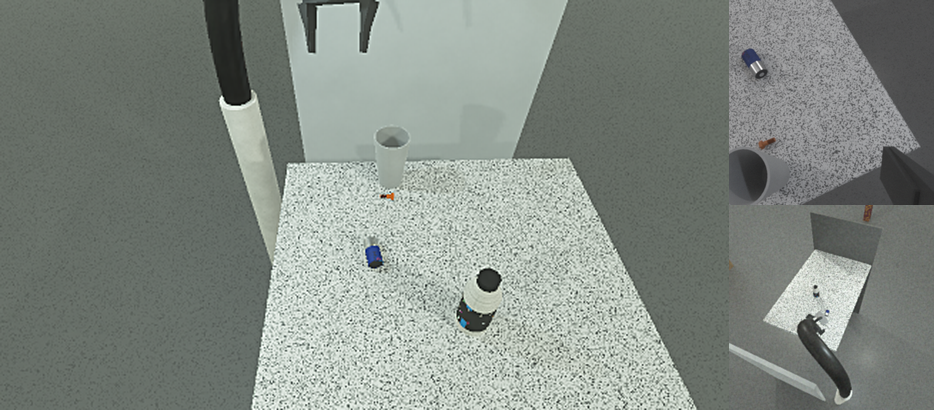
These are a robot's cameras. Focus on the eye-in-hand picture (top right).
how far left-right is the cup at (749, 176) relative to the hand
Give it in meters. left: 0.07 meters
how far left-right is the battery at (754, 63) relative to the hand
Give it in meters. left: 0.08 meters
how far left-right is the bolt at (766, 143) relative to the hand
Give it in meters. left: 0.05 meters
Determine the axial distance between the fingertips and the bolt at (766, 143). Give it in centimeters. 25 centimeters
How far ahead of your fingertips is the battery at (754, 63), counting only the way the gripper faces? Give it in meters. 0.31 meters
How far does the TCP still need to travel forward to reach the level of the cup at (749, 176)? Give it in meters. 0.20 meters
